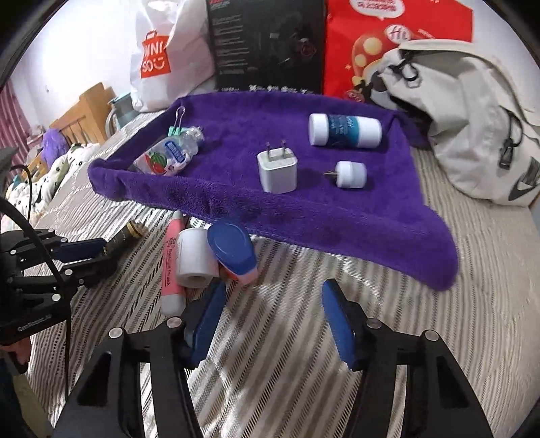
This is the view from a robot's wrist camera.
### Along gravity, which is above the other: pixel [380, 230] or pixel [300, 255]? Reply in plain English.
Pixel [380, 230] is higher.

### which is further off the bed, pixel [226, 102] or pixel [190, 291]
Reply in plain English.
It's pixel [226, 102].

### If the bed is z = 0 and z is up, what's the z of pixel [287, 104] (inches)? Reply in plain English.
It's 1 in up.

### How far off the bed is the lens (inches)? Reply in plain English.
The camera is at 5 in.

